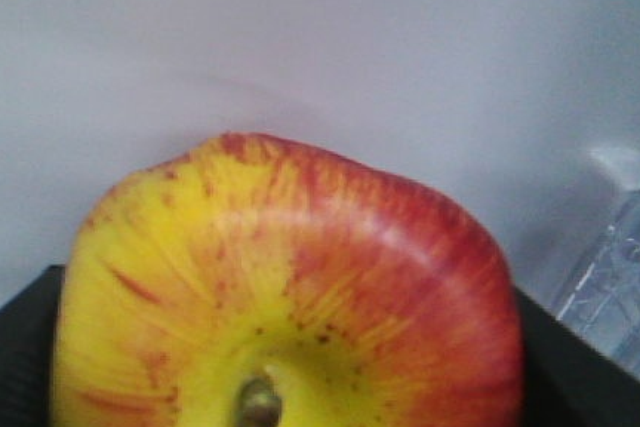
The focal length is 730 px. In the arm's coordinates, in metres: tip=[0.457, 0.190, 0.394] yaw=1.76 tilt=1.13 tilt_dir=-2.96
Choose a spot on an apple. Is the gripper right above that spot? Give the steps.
Apple: at (289, 343)
Spot straight below the gripper: (282, 319)
Error right in the image: about 0.000 m
Error up in the image: about -0.014 m
Image right, in the arm's axes = (cos(yaw), sin(yaw)) = (cos(1.76), sin(1.76)) = (-0.188, 0.982)
Image up, in the arm's axes = (-sin(yaw), cos(yaw)) = (-0.982, -0.188)
Move = error right * image right + error up * image up = 0.000 * (-0.188, 0.982) + (-0.014) * (-0.982, -0.188) = (0.014, 0.003) m
Target = tip + move = (0.457, 0.190) + (0.014, 0.003) = (0.471, 0.193) m
Length of the move = sqrt(0.014^2 + 0.003^2) = 0.014 m
Lined up (within 0.02 m)? 0.014 < 0.02, so yes
